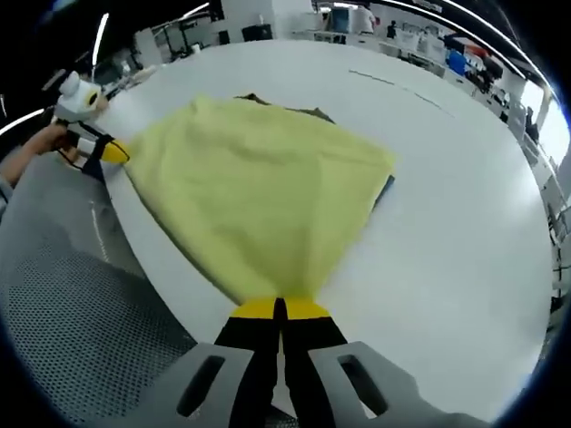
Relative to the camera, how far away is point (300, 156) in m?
0.19

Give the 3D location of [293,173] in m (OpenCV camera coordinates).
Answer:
(0.008, -0.038, 0.178)

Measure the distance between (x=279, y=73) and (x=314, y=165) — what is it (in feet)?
1.12

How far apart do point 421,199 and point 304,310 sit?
157 millimetres

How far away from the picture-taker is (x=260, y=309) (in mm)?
92

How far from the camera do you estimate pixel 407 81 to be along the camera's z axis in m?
0.37

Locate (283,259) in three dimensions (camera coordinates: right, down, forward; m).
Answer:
(-0.001, 0.032, 0.132)

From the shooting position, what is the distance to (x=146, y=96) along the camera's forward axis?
1.500 ft

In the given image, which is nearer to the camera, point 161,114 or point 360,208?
point 360,208

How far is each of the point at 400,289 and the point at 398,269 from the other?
0.052ft

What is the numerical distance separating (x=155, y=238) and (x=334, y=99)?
1.047 feet

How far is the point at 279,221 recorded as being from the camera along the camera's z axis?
0.15 metres

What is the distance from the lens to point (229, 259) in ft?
0.45

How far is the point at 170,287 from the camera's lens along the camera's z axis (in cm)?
12.7

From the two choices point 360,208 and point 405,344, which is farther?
point 360,208

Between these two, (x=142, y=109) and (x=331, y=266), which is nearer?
(x=331, y=266)

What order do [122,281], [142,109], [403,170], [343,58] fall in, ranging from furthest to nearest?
[343,58]
[142,109]
[403,170]
[122,281]

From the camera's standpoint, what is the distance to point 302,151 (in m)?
0.20

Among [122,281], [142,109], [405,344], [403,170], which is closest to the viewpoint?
[405,344]

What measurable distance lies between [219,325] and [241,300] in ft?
0.08

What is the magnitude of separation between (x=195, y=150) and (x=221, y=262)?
14.6 centimetres

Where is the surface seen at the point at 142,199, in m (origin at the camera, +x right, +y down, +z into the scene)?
(-0.169, -0.017, 0.181)

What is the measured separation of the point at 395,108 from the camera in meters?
0.26
